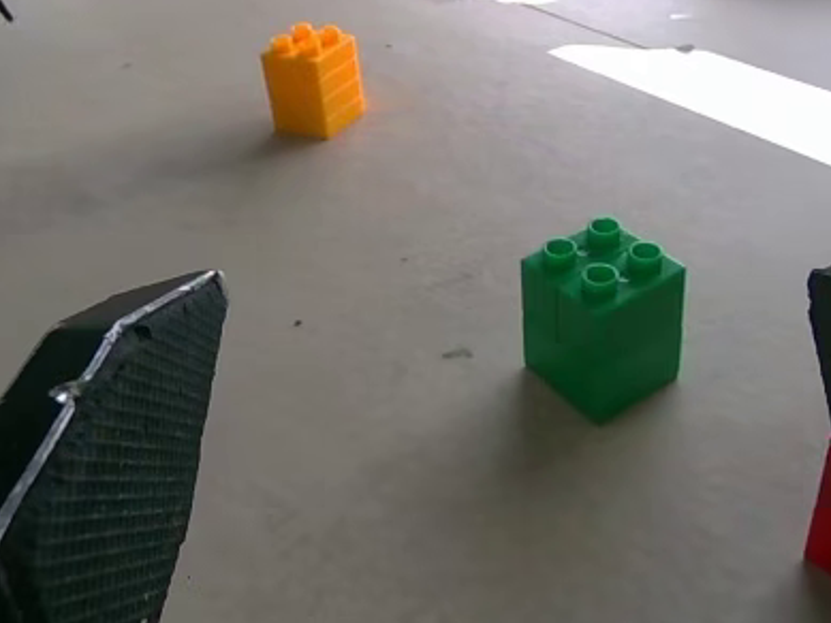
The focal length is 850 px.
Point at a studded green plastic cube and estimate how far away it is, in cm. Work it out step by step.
Location: (601, 286)
Endpoints: (524, 320), (682, 320)
Span in pixels = 682 - 524 = 158 px
Real span ≈ 4.2 cm
Distance = focal length · real span / span in pixels = 850 · 4.2 / 158 = 22.6 cm
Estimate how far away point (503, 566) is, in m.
0.190
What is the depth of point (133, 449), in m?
0.075
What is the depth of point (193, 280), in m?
0.094
